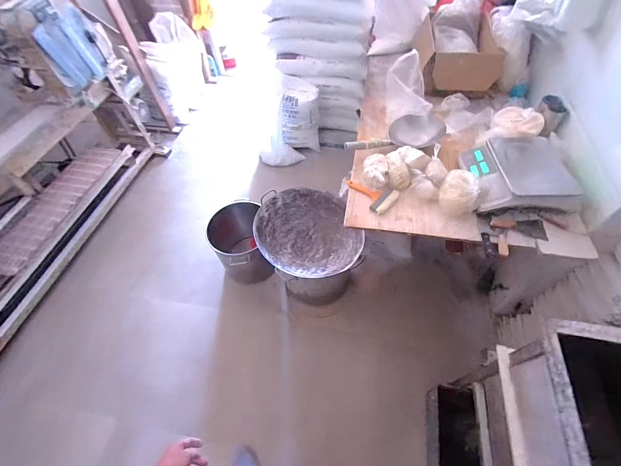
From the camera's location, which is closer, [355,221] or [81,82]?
[355,221]

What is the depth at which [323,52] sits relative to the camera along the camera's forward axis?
2.01 metres

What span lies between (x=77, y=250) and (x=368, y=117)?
190.3cm

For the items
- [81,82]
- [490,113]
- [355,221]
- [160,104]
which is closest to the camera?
[355,221]

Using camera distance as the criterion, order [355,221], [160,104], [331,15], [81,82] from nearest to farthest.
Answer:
[355,221] → [81,82] → [331,15] → [160,104]

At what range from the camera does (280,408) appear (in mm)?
1374

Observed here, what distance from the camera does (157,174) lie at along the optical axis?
2.33 m

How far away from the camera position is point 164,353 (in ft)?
5.74

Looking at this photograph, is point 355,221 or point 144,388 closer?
point 355,221

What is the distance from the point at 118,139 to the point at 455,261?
2.58 metres

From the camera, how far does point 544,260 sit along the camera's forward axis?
50.29 inches

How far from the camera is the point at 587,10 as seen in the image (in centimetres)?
106.3

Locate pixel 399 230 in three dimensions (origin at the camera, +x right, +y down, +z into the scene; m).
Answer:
(0.318, -0.008, 1.062)

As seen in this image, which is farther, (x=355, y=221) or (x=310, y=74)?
(x=310, y=74)

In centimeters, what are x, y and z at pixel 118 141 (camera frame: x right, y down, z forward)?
(-150.7, -71.8, 233.4)

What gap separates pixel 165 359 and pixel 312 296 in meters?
0.95

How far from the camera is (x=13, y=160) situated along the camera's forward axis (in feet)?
4.95

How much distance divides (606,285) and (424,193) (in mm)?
670

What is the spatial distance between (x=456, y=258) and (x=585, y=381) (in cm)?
84.8

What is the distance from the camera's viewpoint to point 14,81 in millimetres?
1699

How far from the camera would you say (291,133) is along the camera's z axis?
2.19 m

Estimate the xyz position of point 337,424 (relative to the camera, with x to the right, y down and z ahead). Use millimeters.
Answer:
(124, 874, 1357)

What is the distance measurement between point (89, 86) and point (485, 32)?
2.33 m
